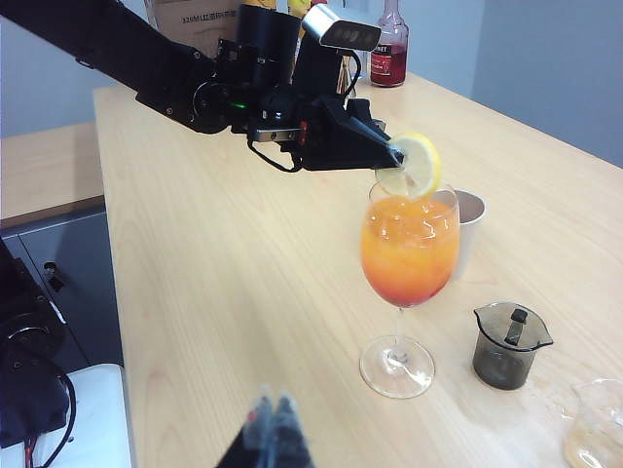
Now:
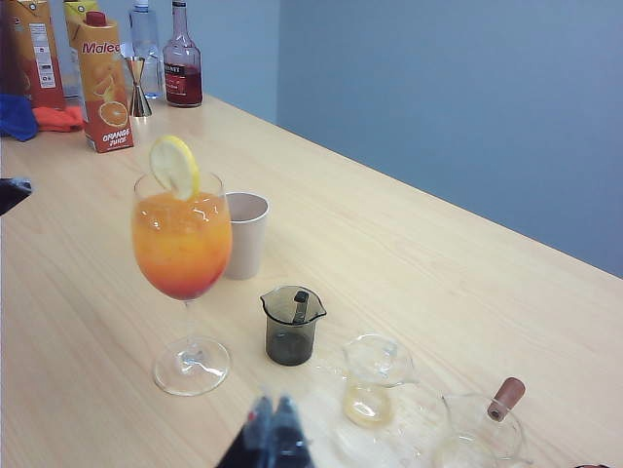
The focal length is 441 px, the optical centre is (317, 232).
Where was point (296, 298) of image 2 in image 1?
[513, 317]
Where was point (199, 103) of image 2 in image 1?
[401, 83]
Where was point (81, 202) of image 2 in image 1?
[295, 185]
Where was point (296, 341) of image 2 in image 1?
[510, 364]
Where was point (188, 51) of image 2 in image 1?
[397, 29]
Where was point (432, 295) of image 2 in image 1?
out of view
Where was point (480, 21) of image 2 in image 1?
out of view
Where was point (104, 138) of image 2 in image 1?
hidden
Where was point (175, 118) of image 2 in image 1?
[377, 99]
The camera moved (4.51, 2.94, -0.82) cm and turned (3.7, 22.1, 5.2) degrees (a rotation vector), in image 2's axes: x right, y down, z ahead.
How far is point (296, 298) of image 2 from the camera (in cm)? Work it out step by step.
Same point in image 1: (513, 317)
Lens distortion: small
With the camera's turn undone = (513, 317) rotated by (-3.7, -22.1, -5.2) degrees = (340, 329)
Parallax in x = 340 - 296 = 44 px
Pixels from centre = 340 - 317 = 23 px
Depth = (focal length · move right - pixels from centre · move ahead) / parallax = (441 · 4.51 - 23 · (-0.82)) / 44 = (1988.91 - (-18.86)) / 44 = 2007.77 / 44 = 45.6 cm
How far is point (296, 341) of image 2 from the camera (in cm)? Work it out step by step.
Same point in image 1: (510, 364)
Lens distortion: small
With the camera's turn undone = (510, 364) rotated by (-3.7, -22.1, -5.2) degrees = (342, 373)
Parallax in x = 342 - 296 = 46 px
Pixels from centre = 342 - 317 = 25 px
Depth = (focal length · move right - pixels from centre · move ahead) / parallax = (441 · 4.51 - 25 · (-0.82)) / 46 = (1988.91 - (-20.5)) / 46 = 2009.41 / 46 = 43.7 cm
